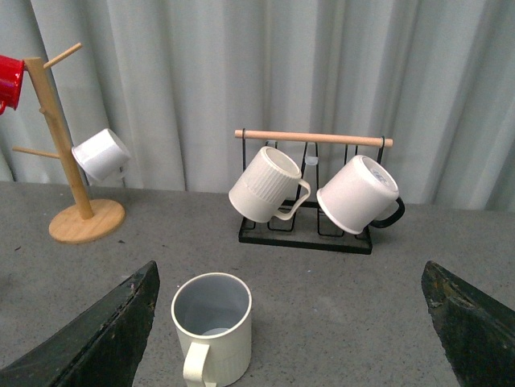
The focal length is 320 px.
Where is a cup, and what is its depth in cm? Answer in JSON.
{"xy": [212, 305], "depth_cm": 38.1}
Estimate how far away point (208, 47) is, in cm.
55.4
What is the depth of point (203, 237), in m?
0.56
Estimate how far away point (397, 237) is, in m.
0.57
